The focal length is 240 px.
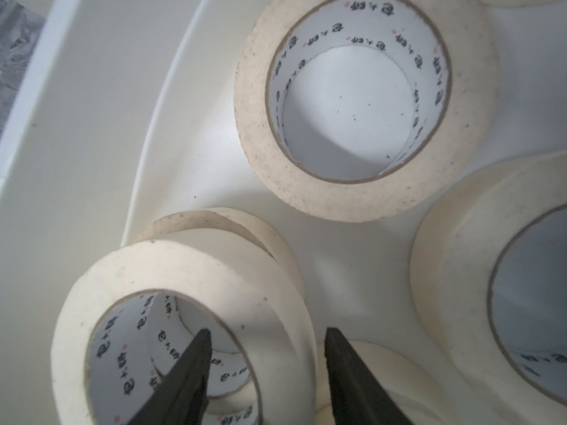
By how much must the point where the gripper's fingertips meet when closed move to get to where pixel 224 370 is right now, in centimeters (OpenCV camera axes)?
(-3.1, 4.0, 4.8)

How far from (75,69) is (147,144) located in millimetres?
49

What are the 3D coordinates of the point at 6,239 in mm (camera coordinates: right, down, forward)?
(-122, 11, 98)

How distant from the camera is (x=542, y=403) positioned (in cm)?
10.6

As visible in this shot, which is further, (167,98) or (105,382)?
(167,98)

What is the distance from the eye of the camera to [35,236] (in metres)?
0.106

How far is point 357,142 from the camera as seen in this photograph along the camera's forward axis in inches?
5.81

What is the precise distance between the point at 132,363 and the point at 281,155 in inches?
4.69

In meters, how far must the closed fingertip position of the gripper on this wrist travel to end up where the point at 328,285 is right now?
0.068

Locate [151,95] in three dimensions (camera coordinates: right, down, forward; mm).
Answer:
(-71, -59, 122)

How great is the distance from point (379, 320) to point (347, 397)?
0.086 meters

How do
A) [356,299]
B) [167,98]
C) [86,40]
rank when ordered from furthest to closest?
1. [356,299]
2. [167,98]
3. [86,40]

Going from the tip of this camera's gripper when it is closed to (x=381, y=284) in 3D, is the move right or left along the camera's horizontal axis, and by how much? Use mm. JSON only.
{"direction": "right", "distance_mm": 64}

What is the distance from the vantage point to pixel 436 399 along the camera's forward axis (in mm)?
121

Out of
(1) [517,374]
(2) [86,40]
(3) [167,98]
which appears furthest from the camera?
(3) [167,98]

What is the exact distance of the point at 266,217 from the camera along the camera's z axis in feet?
0.515

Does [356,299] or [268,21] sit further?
[356,299]

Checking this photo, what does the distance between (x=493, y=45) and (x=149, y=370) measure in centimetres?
21.1

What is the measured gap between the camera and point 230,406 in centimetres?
12.3

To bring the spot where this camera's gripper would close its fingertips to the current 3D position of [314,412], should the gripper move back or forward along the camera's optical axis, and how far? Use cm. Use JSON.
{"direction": "back", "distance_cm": 1.7}

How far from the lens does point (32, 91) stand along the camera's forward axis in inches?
3.21

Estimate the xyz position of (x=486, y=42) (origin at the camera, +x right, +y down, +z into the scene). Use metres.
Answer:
(0.086, -0.067, 0.105)

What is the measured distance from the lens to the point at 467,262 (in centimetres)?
10.9

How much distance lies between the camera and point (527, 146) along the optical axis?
134 mm

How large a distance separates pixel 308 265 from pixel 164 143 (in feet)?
0.376

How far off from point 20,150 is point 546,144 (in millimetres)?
244
